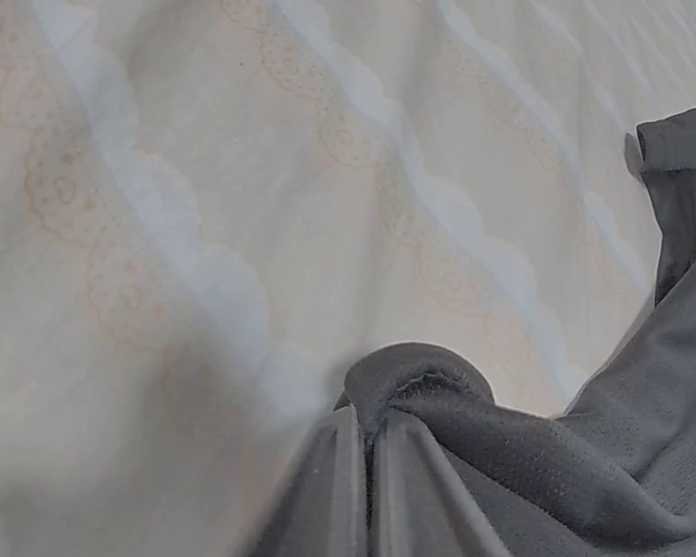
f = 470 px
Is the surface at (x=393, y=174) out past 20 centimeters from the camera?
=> nope
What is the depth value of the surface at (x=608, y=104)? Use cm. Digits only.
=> 21.9
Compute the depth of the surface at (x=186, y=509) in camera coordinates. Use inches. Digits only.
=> 3.7
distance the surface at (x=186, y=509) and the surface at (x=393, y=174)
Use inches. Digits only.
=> 4.1
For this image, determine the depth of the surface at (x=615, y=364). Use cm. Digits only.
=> 16.3
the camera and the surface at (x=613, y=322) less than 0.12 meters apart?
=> nope
